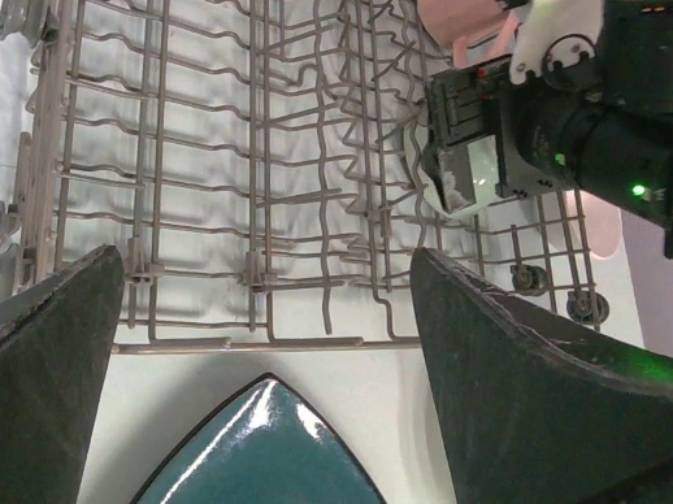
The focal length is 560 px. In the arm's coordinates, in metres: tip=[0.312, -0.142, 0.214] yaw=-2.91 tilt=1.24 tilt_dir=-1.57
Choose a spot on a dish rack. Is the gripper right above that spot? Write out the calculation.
Dish rack: at (234, 59)
Going straight down, the gripper lands at: (64, 313)
Gap right in the image: about 0.104 m
Gap up in the image: about 0.191 m
Image right, in the arm's axes = (cos(yaw), sin(yaw)) = (cos(-2.91), sin(-2.91)) = (-0.973, -0.230)
Image up, in the arm's axes = (-sin(yaw), cos(yaw)) = (0.230, -0.973)
Move = gap right * image right + gap up * image up = 0.104 * (-0.973, -0.230) + 0.191 * (0.230, -0.973) = (-0.057, -0.210) m
New position = tip + move = (0.312, -0.142) + (-0.057, -0.210) = (0.255, -0.352) m
Length of the move = sqrt((-0.057)^2 + (-0.210)^2) = 0.218 m
Lined up (within 0.02 m)? 0.218 >= 0.02, so no
